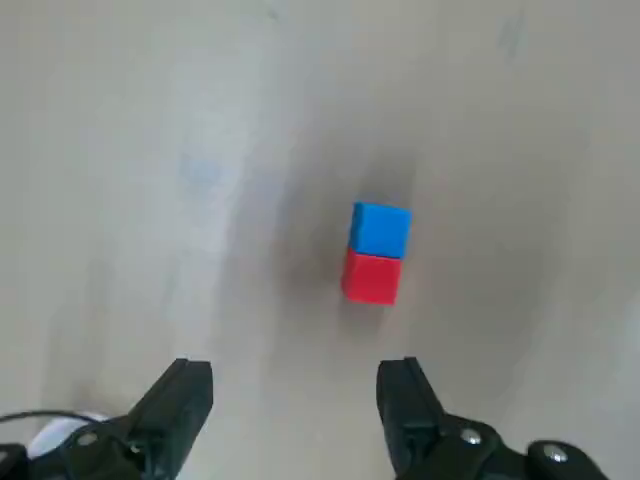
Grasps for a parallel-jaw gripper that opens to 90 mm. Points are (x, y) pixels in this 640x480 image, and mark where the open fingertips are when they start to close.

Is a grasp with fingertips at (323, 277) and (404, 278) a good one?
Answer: Yes

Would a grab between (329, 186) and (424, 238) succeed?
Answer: Yes

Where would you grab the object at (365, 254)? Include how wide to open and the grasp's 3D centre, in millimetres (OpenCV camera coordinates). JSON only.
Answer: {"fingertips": [[330, 253], [407, 246]], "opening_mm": 61, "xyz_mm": [36, 5, 300]}

